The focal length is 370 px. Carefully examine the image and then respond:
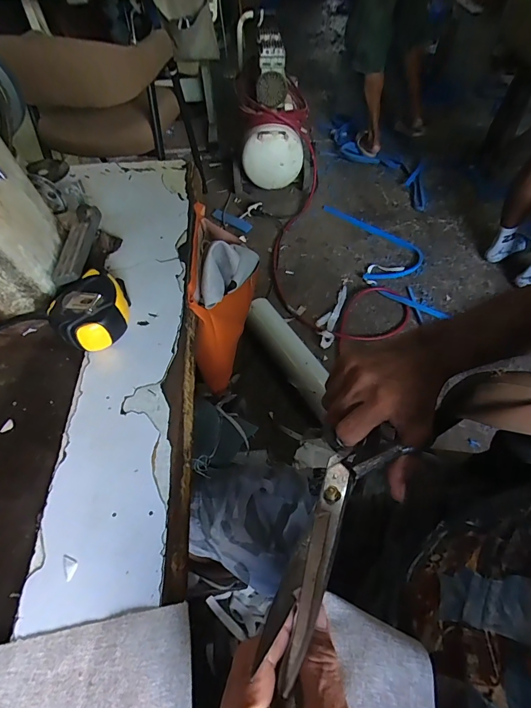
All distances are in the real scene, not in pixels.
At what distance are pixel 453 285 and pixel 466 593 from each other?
141.9 cm

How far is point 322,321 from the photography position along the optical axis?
1391 mm

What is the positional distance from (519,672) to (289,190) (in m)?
1.874

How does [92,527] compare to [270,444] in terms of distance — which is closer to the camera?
[92,527]

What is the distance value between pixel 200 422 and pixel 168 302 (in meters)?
0.181

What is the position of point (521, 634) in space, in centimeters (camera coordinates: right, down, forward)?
(17.8, 19.6, 26.0)

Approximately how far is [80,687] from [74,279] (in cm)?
32.4

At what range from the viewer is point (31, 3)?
1.654m

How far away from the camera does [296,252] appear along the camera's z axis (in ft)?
5.277

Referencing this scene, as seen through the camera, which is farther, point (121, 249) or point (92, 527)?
point (121, 249)

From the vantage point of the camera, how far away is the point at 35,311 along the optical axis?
391mm

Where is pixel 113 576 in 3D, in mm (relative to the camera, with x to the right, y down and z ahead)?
(-108, 157, 264)

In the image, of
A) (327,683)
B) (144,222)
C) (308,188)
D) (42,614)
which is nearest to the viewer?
(327,683)

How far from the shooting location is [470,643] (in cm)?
26.8

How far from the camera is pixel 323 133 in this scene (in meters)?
2.078

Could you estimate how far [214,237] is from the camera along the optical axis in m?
0.563

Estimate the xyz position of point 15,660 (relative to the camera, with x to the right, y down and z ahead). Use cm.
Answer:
(-16.0, 19.6, 23.8)

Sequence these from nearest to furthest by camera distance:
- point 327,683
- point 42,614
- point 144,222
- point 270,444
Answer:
point 327,683, point 42,614, point 144,222, point 270,444

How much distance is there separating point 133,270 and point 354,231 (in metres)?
1.426

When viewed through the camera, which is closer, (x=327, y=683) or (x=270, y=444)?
(x=327, y=683)

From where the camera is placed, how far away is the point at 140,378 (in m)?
0.360

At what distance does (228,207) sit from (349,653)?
178.0 cm

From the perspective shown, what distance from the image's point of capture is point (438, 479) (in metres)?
0.476
